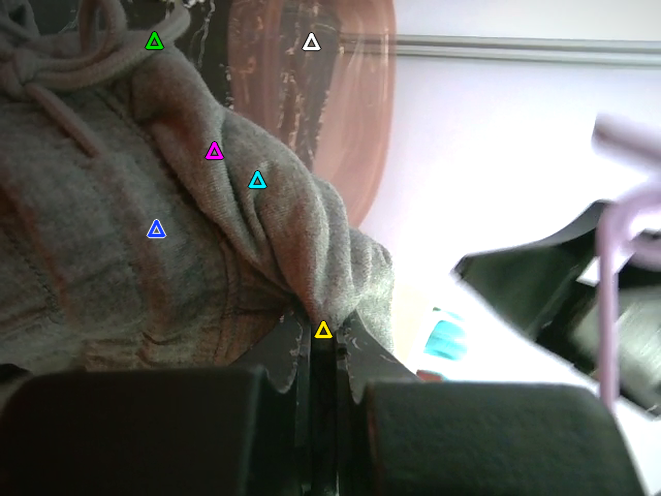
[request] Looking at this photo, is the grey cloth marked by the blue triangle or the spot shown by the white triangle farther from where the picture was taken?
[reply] the spot shown by the white triangle
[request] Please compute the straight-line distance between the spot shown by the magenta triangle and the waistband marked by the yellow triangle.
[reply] 6.4 centimetres
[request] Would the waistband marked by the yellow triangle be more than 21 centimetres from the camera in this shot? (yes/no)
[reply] no
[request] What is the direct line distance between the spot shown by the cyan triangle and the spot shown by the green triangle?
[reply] 6.8 centimetres
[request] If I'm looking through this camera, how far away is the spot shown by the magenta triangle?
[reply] 12.4 centimetres
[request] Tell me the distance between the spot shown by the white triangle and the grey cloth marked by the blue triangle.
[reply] 59.7 centimetres
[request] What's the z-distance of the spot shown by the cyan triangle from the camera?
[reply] 12.3 centimetres
